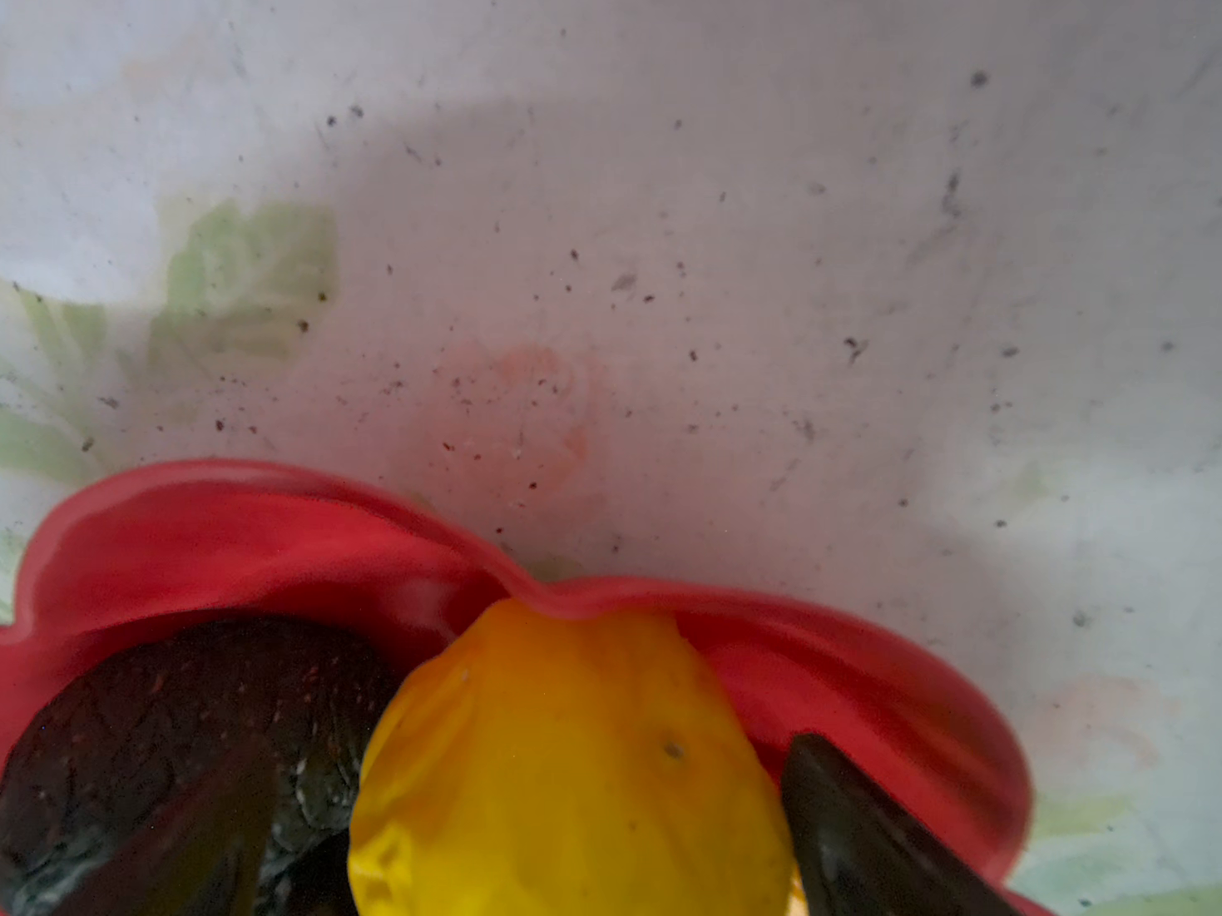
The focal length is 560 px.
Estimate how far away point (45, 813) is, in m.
0.104
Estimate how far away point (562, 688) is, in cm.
9.1
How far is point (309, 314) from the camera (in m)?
0.115
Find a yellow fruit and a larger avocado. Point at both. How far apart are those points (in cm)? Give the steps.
Yellow fruit: at (569, 785), depth ~ 8.3 cm
Larger avocado: at (147, 720), depth ~ 11.1 cm
Gap in the image plane ~ 8.2 cm
Depth gap = 11.1 - 8.3 = 2.8 cm
Total distance = sqrt(gap in the image plane**2 + depth gap**2) = sqrt(8.2**2 + 2.8**2) = 8.7 cm
